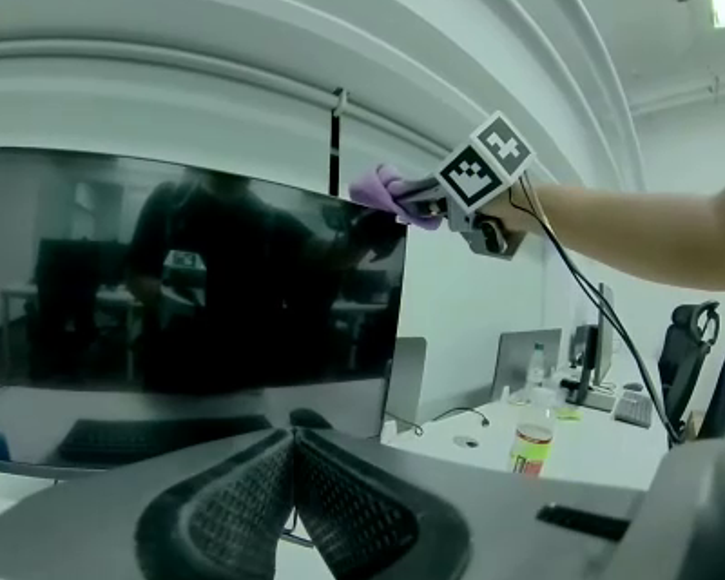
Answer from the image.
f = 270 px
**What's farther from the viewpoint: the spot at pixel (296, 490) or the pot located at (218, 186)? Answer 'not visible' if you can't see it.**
not visible

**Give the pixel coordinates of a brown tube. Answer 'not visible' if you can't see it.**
not visible

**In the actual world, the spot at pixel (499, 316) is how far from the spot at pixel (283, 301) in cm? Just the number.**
150.0

